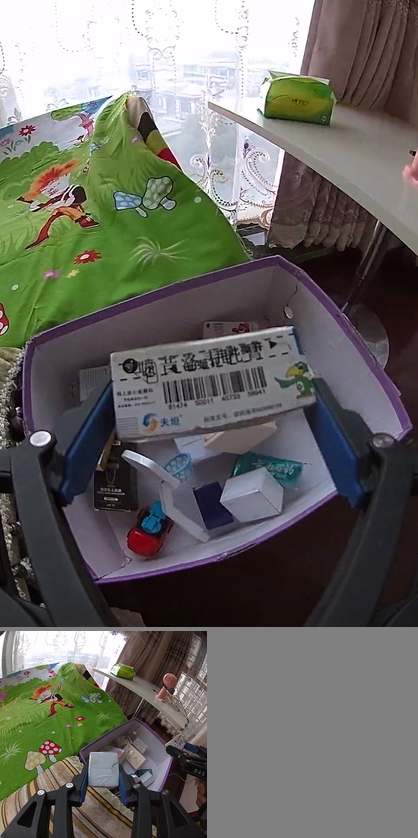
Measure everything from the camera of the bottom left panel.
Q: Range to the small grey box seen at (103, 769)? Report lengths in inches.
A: Roughly 4.0 inches.
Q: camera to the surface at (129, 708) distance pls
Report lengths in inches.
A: Roughly 51.5 inches.
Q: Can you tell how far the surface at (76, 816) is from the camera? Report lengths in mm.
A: Roughly 90 millimetres.
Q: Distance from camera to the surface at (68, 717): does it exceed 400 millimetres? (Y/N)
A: N.
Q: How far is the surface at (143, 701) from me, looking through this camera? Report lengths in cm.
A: Roughly 75.3 centimetres.
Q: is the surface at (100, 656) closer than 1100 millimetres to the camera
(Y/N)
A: Y.
